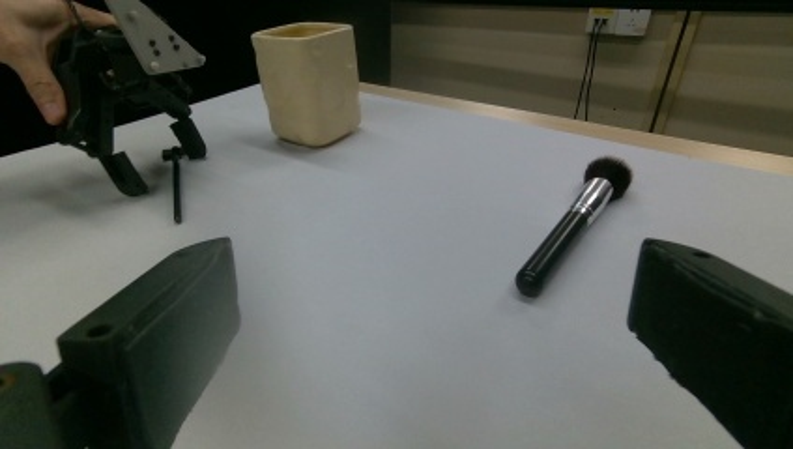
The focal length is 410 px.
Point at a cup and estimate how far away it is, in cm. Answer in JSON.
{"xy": [307, 60], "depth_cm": 37.3}
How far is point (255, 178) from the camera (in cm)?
37.6
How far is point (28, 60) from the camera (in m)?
0.299
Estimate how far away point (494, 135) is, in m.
0.431
